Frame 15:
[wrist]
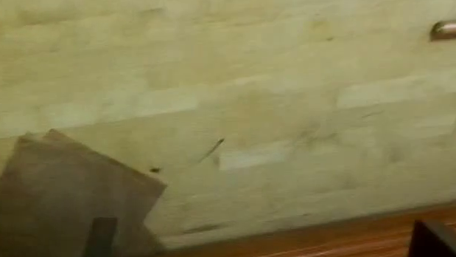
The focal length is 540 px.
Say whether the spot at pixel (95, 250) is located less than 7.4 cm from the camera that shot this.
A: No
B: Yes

A

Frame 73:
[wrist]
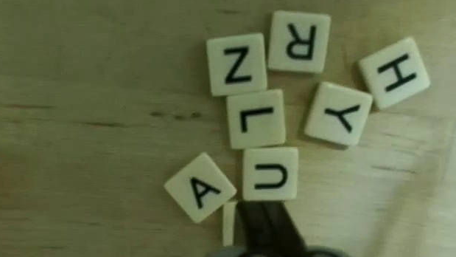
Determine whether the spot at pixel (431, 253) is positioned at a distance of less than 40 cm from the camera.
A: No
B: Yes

B

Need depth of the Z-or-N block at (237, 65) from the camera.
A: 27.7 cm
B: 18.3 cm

B

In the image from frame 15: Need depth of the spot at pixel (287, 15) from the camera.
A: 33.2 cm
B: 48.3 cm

B

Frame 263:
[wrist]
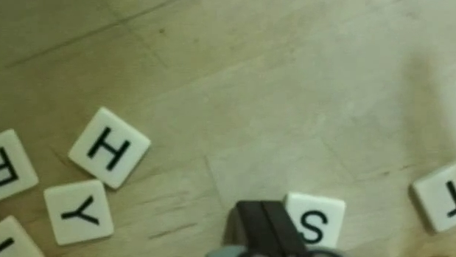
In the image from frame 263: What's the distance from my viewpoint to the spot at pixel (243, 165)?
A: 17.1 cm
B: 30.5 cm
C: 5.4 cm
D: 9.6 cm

A

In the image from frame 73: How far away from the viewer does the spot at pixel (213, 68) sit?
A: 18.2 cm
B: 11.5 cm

A

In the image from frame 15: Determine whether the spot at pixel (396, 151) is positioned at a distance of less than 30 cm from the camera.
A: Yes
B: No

B

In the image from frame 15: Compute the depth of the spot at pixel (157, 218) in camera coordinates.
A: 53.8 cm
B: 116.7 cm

A

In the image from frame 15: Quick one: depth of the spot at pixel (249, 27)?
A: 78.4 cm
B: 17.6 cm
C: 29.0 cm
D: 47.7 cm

D

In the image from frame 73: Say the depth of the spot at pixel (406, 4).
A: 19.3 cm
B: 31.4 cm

A

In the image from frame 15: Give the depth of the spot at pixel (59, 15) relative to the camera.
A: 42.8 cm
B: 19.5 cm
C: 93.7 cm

A

